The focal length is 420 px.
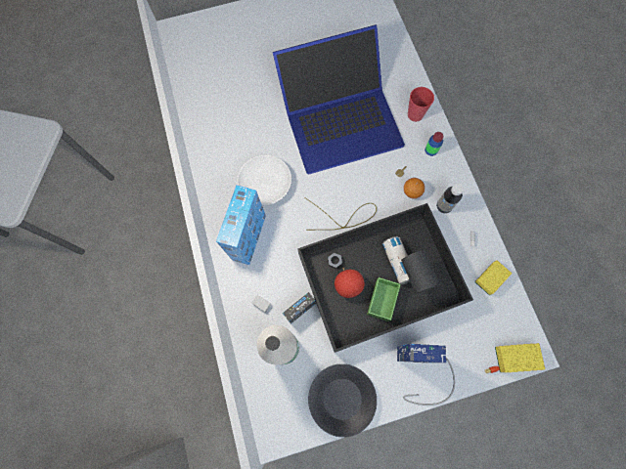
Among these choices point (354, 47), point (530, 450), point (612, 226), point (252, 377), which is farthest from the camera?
point (612, 226)

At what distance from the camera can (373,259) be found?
125.0cm

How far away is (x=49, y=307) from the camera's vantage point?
187.0 cm

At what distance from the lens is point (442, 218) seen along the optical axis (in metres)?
1.287

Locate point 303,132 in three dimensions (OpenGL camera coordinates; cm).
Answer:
(-3.0, 33.2, -136.9)

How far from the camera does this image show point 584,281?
1860 millimetres

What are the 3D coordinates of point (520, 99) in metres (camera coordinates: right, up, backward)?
(1.054, 0.687, -2.138)

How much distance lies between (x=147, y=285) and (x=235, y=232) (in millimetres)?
1012

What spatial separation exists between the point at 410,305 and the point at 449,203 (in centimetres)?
31.4

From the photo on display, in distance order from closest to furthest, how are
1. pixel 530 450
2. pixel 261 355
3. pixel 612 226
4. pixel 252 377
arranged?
pixel 261 355 → pixel 252 377 → pixel 530 450 → pixel 612 226

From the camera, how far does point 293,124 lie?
4.521 ft

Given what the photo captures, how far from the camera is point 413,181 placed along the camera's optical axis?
49.66 inches

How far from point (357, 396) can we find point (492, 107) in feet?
5.439

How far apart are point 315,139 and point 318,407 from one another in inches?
31.73

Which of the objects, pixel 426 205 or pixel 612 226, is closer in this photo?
pixel 426 205

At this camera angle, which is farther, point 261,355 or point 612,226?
point 612,226

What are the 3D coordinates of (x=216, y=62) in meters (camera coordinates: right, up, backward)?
(-0.336, 0.602, -1.470)

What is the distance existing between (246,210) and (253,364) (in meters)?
0.432

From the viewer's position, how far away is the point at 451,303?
120.8 cm

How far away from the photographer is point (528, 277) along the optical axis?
73.62 inches

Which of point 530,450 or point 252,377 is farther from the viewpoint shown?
point 530,450

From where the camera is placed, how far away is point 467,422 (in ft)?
5.584

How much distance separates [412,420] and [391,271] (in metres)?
0.817
